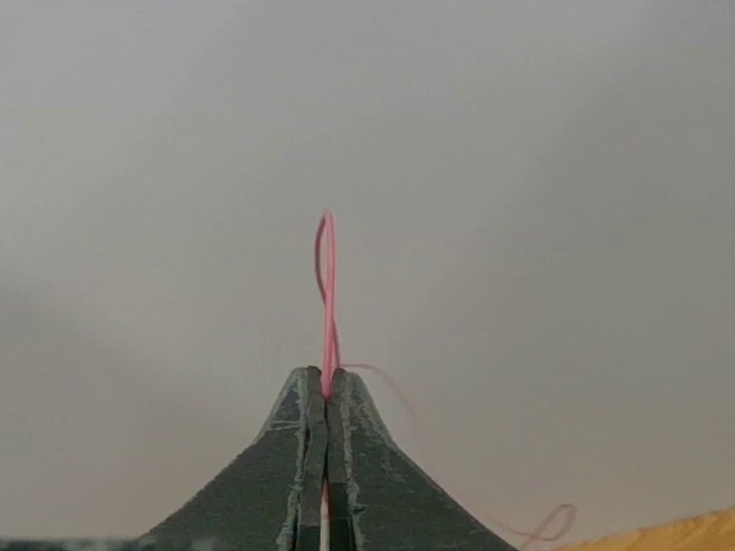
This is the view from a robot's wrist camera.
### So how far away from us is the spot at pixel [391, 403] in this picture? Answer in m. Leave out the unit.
0.616

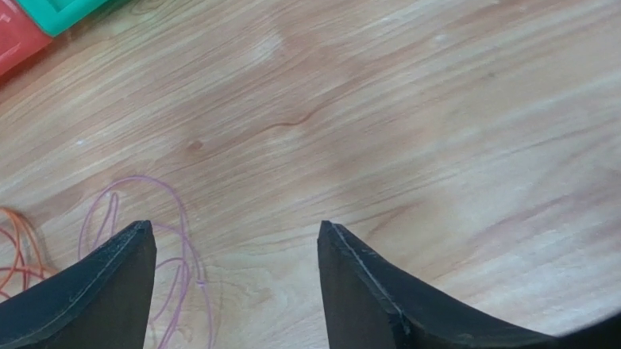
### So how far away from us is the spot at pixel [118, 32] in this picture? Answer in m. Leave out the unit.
0.304

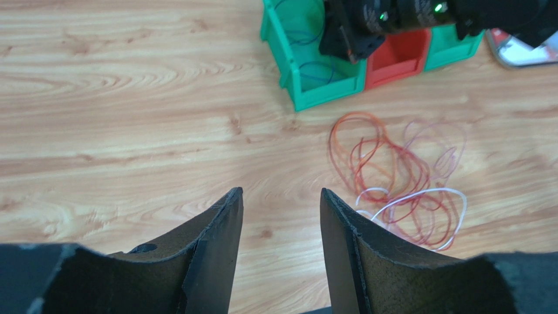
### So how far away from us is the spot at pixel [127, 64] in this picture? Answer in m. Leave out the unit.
0.427

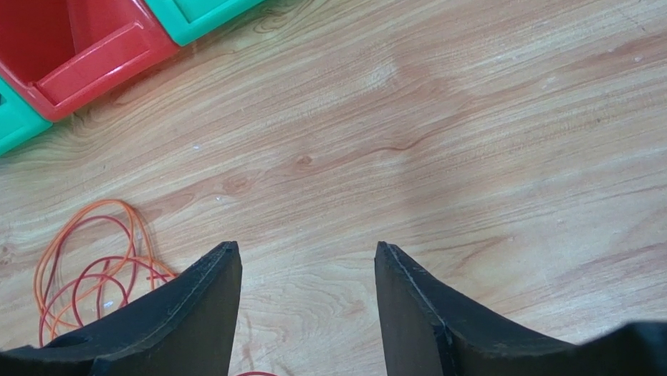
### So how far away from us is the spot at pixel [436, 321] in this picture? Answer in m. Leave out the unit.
0.084

